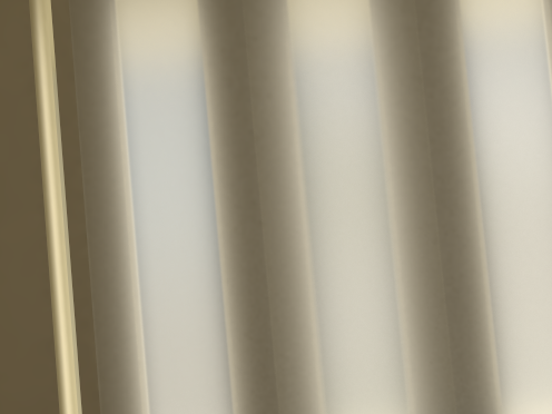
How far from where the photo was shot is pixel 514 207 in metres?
3.07

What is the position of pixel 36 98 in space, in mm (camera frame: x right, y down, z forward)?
(-767, -346, 3212)

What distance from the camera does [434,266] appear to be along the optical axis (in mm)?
3065

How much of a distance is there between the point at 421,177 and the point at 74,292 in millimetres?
1154

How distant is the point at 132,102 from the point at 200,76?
0.23m

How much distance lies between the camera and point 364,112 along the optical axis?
313 centimetres

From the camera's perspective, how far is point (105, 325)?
310cm

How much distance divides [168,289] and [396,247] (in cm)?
73

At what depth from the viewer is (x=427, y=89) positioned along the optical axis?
313 cm

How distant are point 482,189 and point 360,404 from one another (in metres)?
0.77

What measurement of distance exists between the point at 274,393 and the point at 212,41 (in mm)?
1131

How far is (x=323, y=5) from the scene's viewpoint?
3.17 meters

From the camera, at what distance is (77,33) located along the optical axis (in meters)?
3.21

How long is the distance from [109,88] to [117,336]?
788 millimetres

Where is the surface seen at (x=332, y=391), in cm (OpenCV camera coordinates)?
(17, 57, 304)

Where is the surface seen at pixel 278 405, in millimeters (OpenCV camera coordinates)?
(9, 618, 3049)

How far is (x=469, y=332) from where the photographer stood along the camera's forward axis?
304cm

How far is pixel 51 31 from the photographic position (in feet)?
13.9
